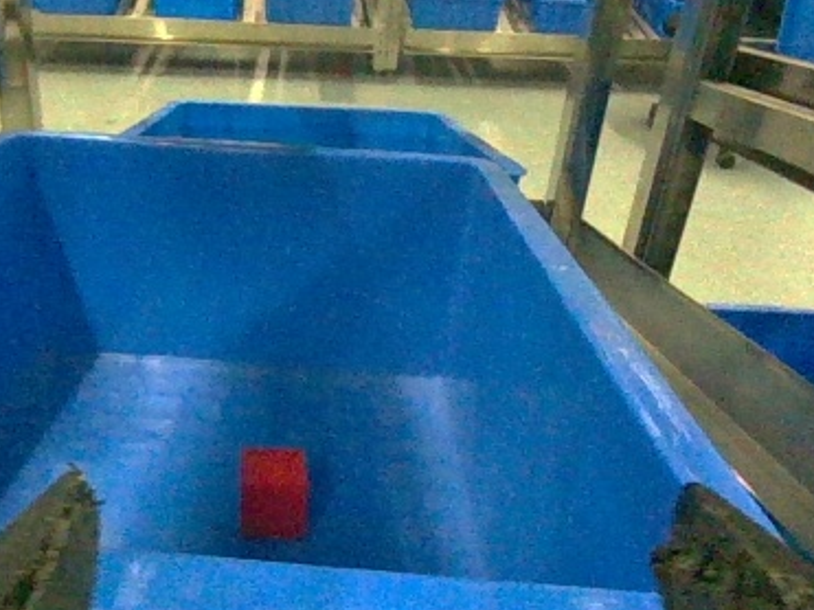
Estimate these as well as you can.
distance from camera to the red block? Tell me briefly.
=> The camera is 471mm from the red block.
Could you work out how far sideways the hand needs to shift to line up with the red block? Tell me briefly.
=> Best guess: 29mm to the left.
